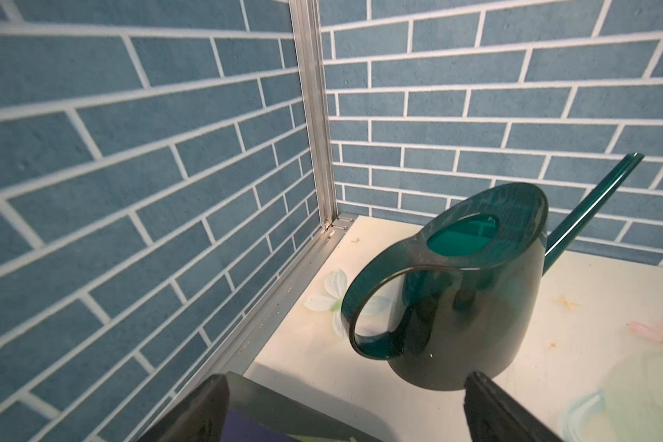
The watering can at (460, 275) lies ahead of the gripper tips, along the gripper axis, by 4 in.
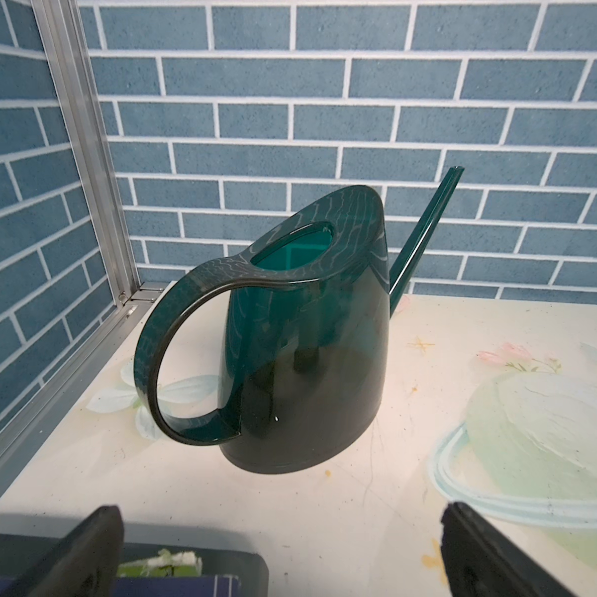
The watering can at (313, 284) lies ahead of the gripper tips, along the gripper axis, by 5 in.
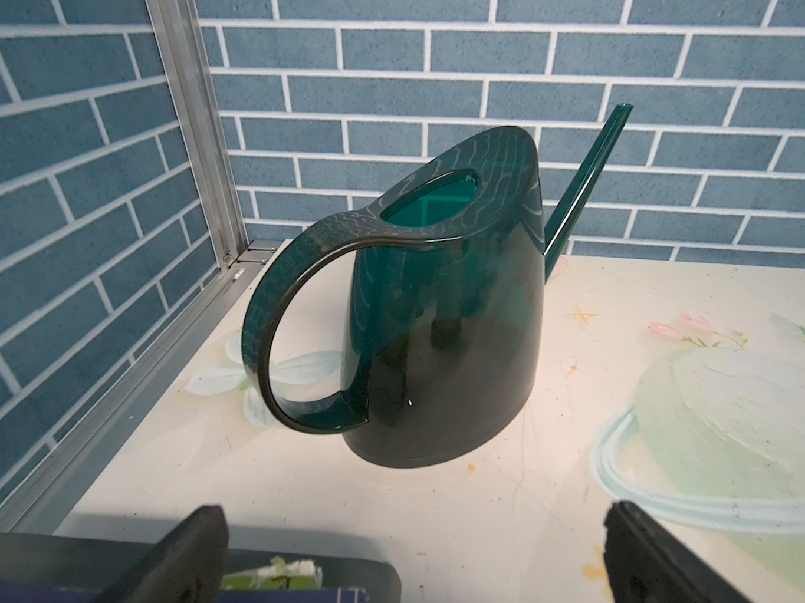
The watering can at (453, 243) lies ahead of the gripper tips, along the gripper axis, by 5 in.
